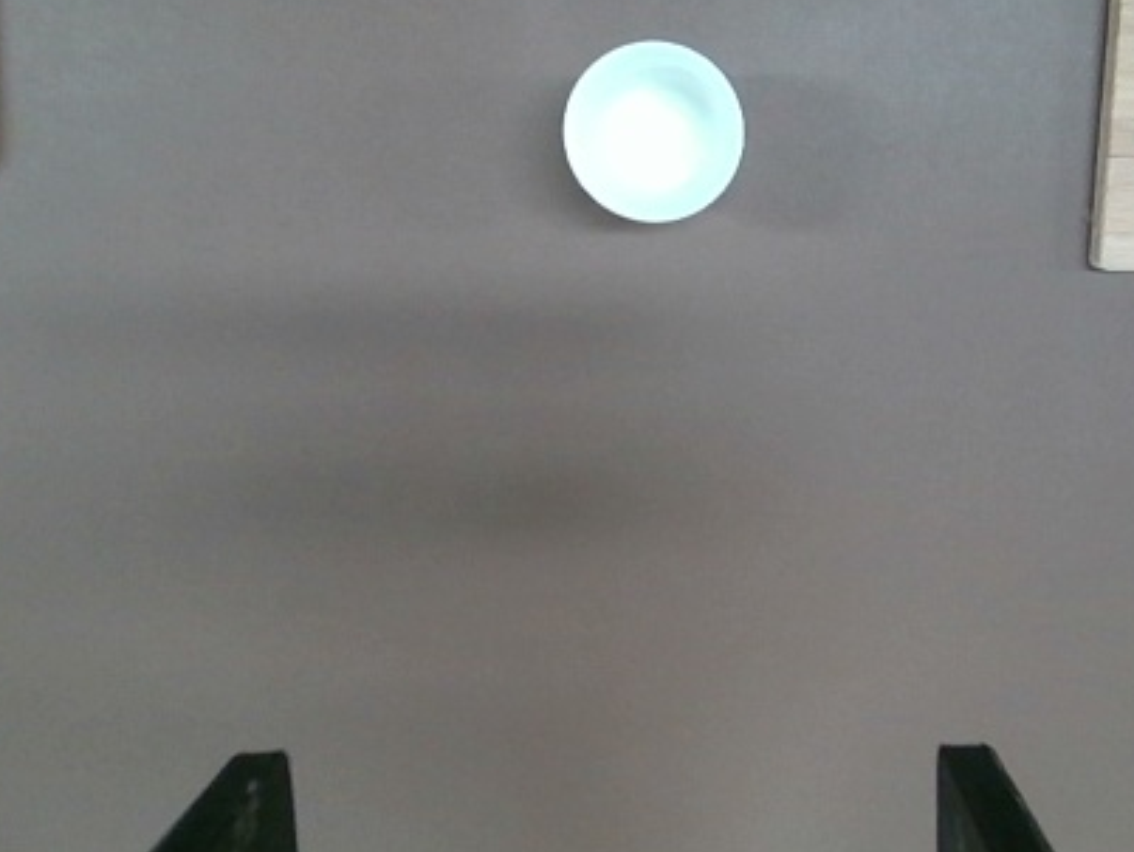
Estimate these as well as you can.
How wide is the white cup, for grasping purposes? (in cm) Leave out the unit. 7.6
